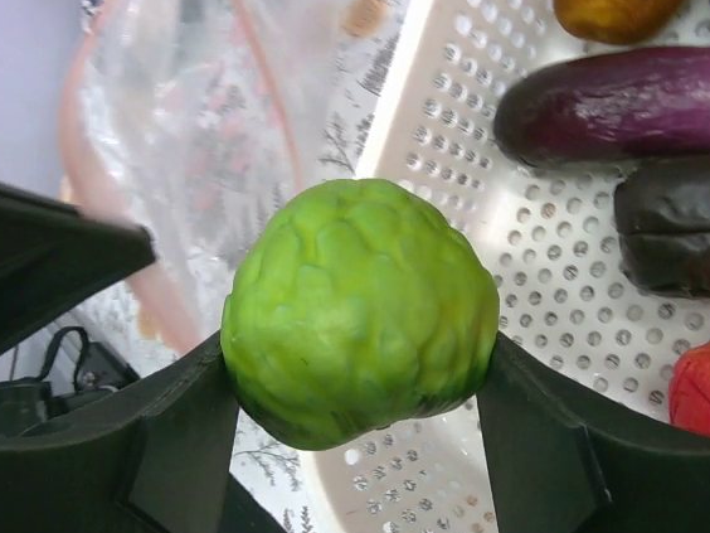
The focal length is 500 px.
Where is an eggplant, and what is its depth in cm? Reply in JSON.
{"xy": [647, 102], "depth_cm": 17.6}
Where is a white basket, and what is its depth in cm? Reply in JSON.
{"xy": [404, 495], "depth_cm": 23.0}
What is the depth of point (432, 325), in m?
0.11
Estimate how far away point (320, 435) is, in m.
0.12
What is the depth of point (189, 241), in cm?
43.1
